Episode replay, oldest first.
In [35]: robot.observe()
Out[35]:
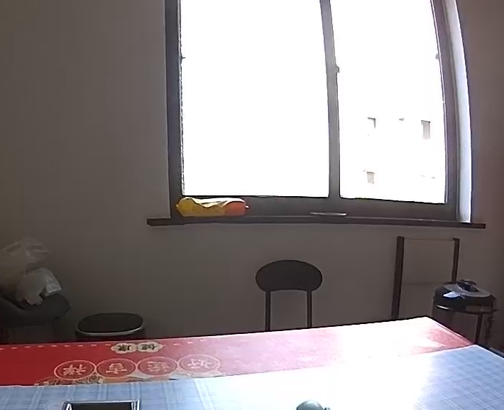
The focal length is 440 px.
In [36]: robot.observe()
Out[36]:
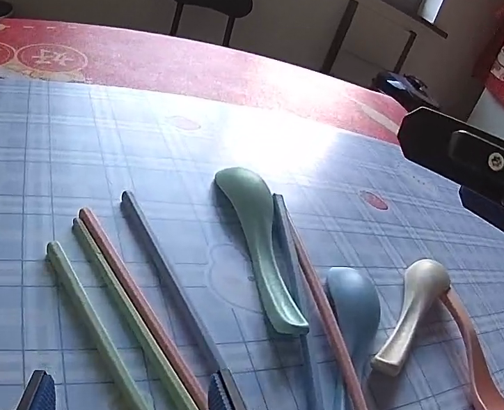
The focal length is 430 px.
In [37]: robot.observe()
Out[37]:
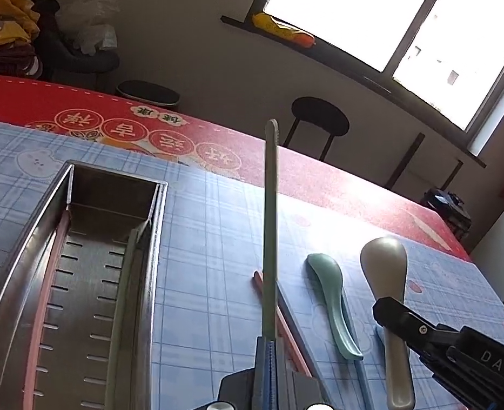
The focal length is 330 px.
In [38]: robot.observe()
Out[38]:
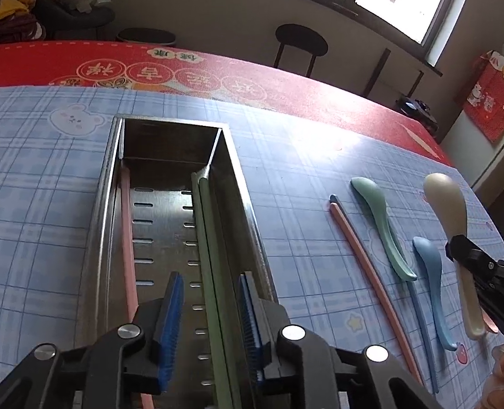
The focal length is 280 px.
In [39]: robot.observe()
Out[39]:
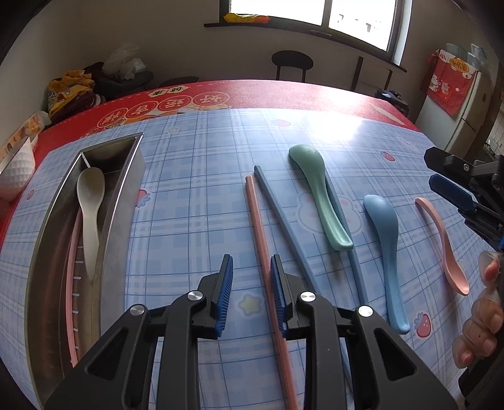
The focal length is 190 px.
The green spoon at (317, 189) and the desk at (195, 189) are 0.4 ft apart.
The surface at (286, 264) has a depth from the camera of 0.5 ft.
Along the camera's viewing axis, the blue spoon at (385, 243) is 0.5 ft out.
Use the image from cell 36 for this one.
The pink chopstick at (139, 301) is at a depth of 0.6 ft.
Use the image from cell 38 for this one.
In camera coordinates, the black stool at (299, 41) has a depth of 3.5 ft.
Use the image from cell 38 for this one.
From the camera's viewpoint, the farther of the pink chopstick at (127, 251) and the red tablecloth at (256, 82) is the red tablecloth.
